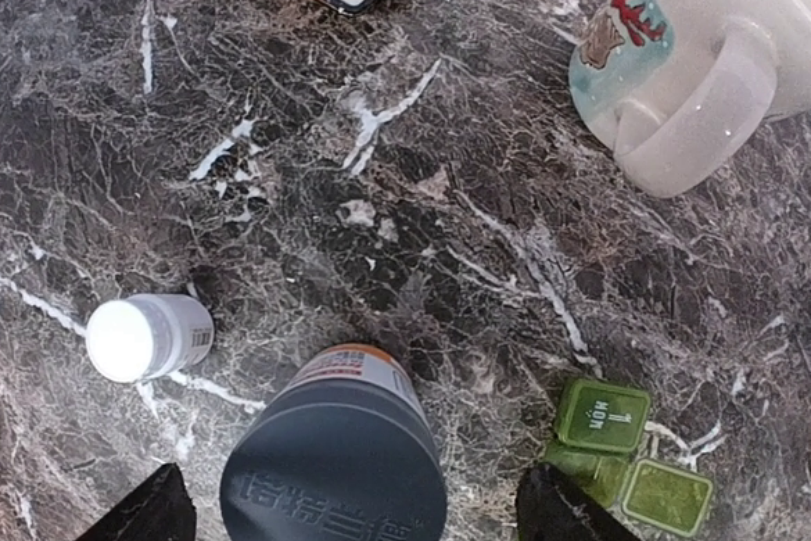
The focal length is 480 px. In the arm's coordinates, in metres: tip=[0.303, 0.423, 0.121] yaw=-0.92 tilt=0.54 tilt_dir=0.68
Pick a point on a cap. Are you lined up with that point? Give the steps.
Cap: pixel (336, 475)
Going straight down, the gripper lands at: (356, 493)
Offset right in the picture ~ -0.004 m
Offset up in the picture ~ 0.004 m
Picture right, in the arm's axes = (cos(yaw), sin(yaw)) = (cos(-0.92), sin(-0.92)) = (0.606, -0.796)
Picture up, in the arm's axes = (-sin(yaw), cos(yaw)) = (0.796, 0.606)
Move = offset right * picture right + offset up * picture up = -0.004 * (0.606, -0.796) + 0.004 * (0.796, 0.606) = (0.001, 0.006) m
New position = tip + move = (0.303, 0.423) + (0.001, 0.006) = (0.304, 0.429) m
Distance to move = sqrt(0.001**2 + 0.006**2) = 0.006 m
Lined up (within 0.02 m)? 0.006 < 0.02, so yes
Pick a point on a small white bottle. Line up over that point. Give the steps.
Small white bottle: pixel (147, 336)
Going straight down, the gripper lands at: (356, 493)
Offset right in the picture ~ -0.070 m
Offset up in the picture ~ 0.030 m
Picture right, in the arm's axes = (cos(yaw), sin(yaw)) = (cos(-0.92), sin(-0.92)) = (0.606, -0.796)
Picture up, in the arm's axes = (-sin(yaw), cos(yaw)) = (0.796, 0.606)
Move = offset right * picture right + offset up * picture up = -0.070 * (0.606, -0.796) + 0.030 * (0.796, 0.606) = (-0.019, 0.074) m
New position = tip + move = (0.303, 0.423) + (-0.019, 0.074) = (0.284, 0.497) m
Distance to move = sqrt((-0.019)**2 + 0.074**2) = 0.076 m
Lined up to begin with (within 0.02 m)? 0.076 >= 0.02, so no
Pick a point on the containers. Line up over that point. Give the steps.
Containers: pixel (617, 445)
Going straight down, the gripper lands at: (356, 493)
Offset right in the picture ~ 0.109 m
Offset up in the picture ~ -0.023 m, after correcting for the viewing angle (in raw pixels, the point is above the landing spot)
Picture right, in the arm's axes = (cos(yaw), sin(yaw)) = (cos(-0.92), sin(-0.92)) = (0.606, -0.796)
Picture up, in the arm's axes = (-sin(yaw), cos(yaw)) = (0.796, 0.606)
Move = offset right * picture right + offset up * picture up = 0.109 * (0.606, -0.796) + (-0.023) * (0.796, 0.606) = (0.048, -0.101) m
New position = tip + move = (0.303, 0.423) + (0.048, -0.101) = (0.351, 0.322) m
Distance to move = sqrt(0.048**2 + (-0.101)**2) = 0.112 m
Lined up to begin with (within 0.02 m)? 0.112 >= 0.02, so no
